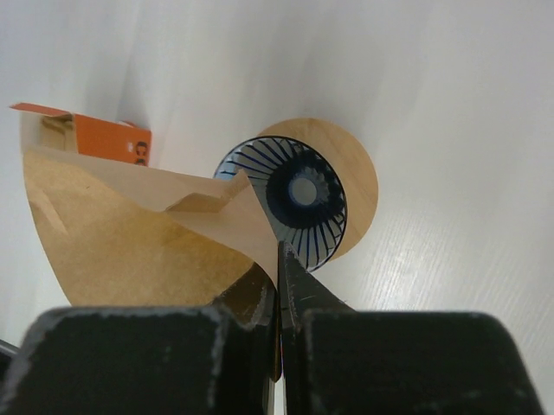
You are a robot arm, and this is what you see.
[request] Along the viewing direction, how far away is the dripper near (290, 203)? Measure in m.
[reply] 0.289 m.
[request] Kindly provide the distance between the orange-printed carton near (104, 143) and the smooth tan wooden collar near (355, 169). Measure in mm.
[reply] 241 mm.
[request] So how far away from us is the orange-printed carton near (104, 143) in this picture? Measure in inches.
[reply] 12.9 in.
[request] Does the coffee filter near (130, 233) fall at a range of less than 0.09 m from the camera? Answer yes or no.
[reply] No.
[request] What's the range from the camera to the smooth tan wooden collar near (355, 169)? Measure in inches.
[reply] 10.4 in.
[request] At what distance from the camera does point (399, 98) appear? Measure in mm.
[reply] 354 mm.
